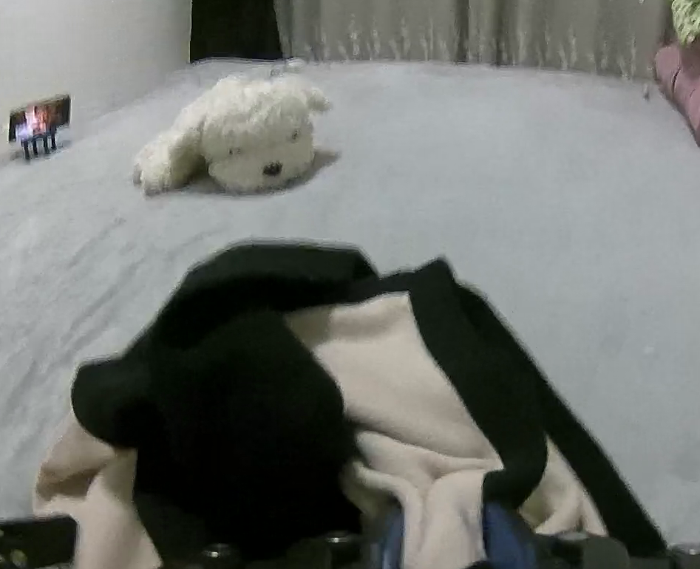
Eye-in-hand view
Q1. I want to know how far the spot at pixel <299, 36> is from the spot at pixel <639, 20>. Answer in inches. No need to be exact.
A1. ~60 inches

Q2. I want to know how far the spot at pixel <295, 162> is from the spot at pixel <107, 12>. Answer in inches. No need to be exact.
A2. ~76 inches

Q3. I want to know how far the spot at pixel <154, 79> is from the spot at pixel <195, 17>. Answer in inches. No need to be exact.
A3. ~15 inches

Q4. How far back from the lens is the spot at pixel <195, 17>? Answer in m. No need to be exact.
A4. ~2.37 meters

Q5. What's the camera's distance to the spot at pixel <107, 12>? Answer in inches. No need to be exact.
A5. ~76 inches

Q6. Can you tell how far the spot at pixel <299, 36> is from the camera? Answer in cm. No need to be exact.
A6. ~251 centimeters

